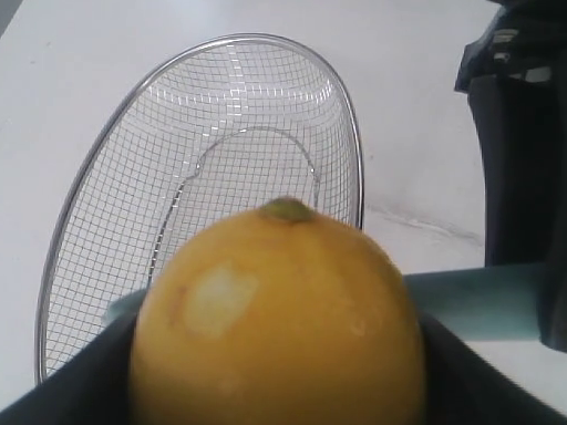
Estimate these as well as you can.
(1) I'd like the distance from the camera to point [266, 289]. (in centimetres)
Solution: around 9 cm
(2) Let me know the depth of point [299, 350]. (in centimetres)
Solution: around 8 cm
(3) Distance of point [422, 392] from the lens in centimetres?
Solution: around 10 cm
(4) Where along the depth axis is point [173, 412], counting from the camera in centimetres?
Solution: around 8 cm
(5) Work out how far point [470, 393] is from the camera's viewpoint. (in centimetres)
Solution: around 8 cm
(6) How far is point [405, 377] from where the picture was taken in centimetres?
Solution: around 9 cm
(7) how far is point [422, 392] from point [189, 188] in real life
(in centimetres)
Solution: around 37 cm
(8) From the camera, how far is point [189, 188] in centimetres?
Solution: around 44 cm
